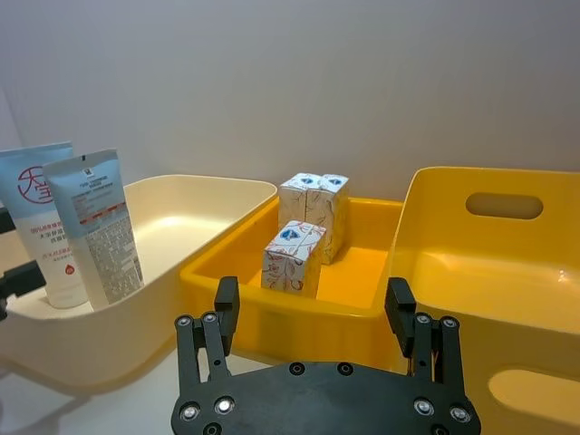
how far point [442, 141] from point [553, 340]
(in inches) 12.2 inches.
Does point [553, 340] lie farther from the camera than point [75, 139]? No.
Is point [262, 417] more distant from the camera than 2 inches? Yes.
Give the depth of point [366, 75] relative to the camera. (in inches) 17.0 inches.
Along the viewing direction, how far away is point [442, 141]? (in inches) 16.7 inches.
Compare the depth of point [38, 165] and point [97, 82]; which is closer to the camera? Point [38, 165].
What's the as-the-crow-flies distance from point [75, 139] to point [262, 417]? (in inches) 28.4 inches.
how far is point [97, 82] from point [366, 75] in real life
(in inches) 17.9 inches.
